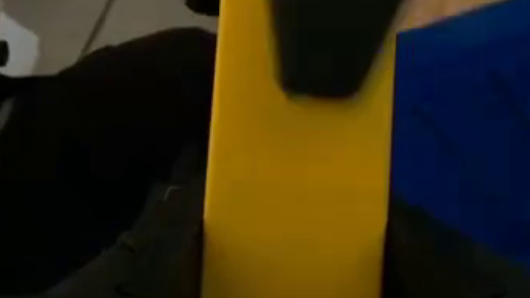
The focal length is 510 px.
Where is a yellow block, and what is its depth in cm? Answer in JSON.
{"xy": [300, 150], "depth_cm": 8.5}
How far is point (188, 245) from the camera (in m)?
0.075
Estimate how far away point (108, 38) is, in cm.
238.8
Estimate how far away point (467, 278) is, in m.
0.064
